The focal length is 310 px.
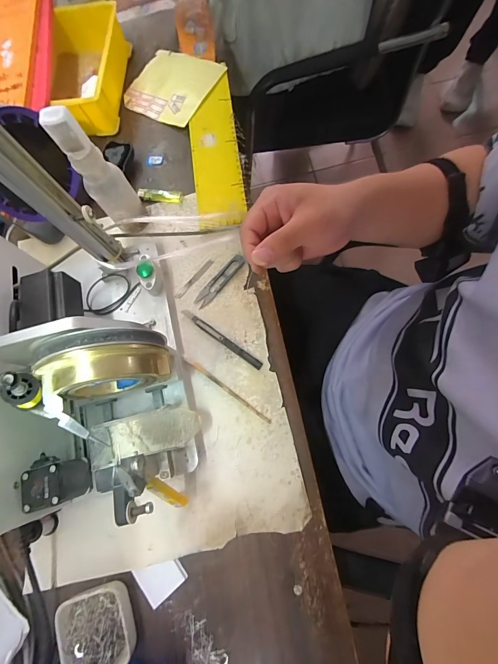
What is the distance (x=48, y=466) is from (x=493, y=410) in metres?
0.423

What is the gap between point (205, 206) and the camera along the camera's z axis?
48.5cm

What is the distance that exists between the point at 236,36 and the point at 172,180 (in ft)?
1.411

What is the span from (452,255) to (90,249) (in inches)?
18.23

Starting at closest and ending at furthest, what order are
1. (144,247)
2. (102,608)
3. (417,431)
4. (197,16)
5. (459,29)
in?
(417,431) < (102,608) < (144,247) < (197,16) < (459,29)

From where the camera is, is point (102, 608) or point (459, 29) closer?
point (102, 608)

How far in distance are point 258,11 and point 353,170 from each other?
844mm

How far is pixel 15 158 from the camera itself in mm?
285

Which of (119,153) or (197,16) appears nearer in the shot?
(119,153)

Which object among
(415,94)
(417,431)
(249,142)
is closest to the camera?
(417,431)

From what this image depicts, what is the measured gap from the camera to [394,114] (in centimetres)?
83.7

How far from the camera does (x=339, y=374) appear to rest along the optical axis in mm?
460

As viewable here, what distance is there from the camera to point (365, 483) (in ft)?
1.451

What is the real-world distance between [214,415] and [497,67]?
6.160 ft

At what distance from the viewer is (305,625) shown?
14.09 inches

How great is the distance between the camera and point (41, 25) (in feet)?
1.817

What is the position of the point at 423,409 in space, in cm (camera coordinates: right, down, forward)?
(18.4, 8.2, 32.4)

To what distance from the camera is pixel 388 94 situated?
0.815 meters

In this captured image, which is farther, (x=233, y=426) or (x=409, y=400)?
(x=233, y=426)

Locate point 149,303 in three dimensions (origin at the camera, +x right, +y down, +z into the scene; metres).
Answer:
(-0.149, -0.042, 0.459)

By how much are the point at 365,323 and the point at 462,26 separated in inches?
53.32

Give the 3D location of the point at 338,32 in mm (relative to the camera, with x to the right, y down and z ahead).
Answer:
(183, -614, 630)

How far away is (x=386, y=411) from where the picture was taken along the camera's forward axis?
0.358m
